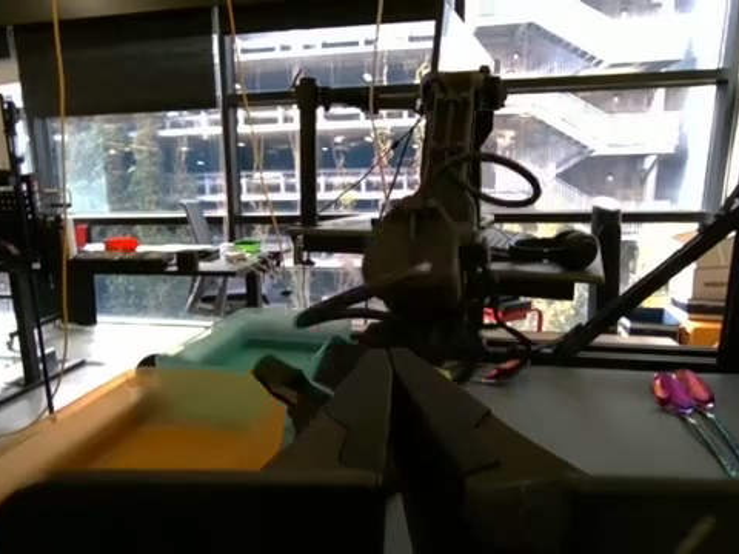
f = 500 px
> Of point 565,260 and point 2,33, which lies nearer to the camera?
point 565,260
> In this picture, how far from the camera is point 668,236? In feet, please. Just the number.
10.4
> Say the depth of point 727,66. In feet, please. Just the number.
9.5
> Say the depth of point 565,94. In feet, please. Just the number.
10.0
